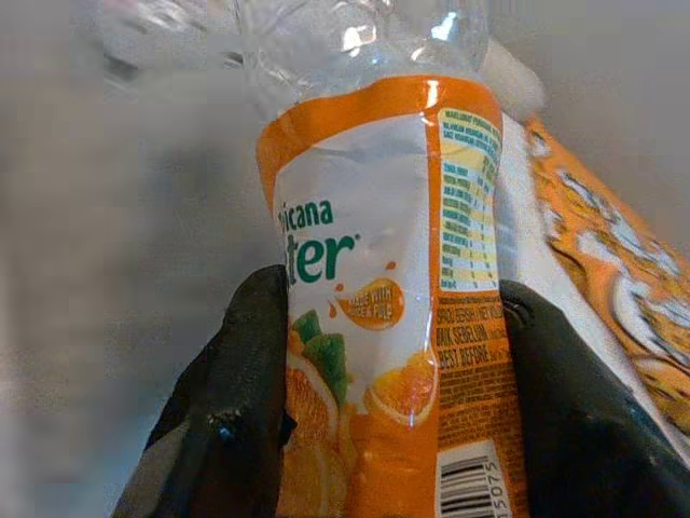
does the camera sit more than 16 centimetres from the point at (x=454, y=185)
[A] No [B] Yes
[A]

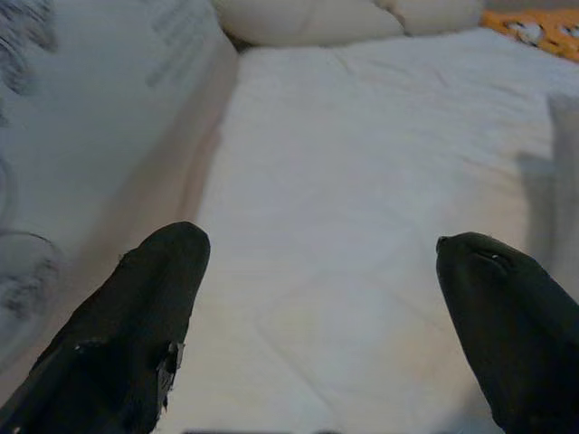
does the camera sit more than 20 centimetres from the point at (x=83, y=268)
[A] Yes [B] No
[A]

